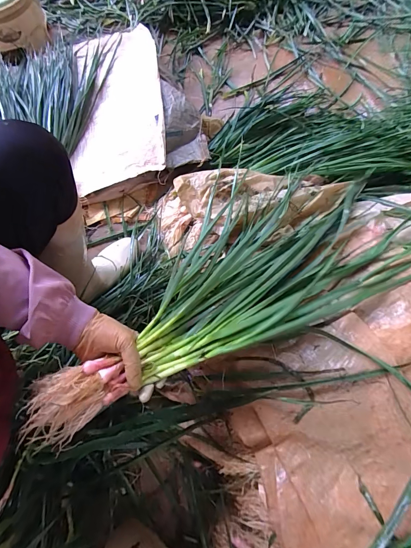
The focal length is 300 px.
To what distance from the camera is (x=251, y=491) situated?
1.751ft

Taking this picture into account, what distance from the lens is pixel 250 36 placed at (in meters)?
1.042

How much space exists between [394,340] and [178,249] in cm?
43.2

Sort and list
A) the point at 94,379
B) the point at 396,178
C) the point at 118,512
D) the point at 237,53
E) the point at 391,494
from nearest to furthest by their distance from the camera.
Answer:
the point at 94,379, the point at 391,494, the point at 118,512, the point at 396,178, the point at 237,53

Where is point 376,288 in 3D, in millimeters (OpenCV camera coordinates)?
(278, 17, 548)

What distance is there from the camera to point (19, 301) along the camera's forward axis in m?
0.351

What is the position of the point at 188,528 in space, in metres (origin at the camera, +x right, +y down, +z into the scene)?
(-0.037, 0.453, 0.629)

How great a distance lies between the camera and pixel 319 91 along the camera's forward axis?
3.229 ft

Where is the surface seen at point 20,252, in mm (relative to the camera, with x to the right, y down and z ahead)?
(-239, -28, 367)

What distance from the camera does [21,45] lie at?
0.863 metres

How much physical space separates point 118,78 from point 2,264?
0.726 m

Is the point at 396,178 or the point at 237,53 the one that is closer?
the point at 396,178

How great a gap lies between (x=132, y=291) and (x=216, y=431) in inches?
11.80

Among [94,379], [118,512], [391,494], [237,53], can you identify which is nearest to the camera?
[94,379]

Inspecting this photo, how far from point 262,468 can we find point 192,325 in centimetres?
24.0

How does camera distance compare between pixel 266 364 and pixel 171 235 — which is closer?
pixel 266 364

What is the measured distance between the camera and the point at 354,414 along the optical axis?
0.513 metres

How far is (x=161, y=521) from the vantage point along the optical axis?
0.628 meters

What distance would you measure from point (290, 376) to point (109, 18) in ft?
4.347

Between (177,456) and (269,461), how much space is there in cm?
22.3

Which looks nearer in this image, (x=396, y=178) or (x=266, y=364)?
(x=266, y=364)

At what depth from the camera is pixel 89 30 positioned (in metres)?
0.961

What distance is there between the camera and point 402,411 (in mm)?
504
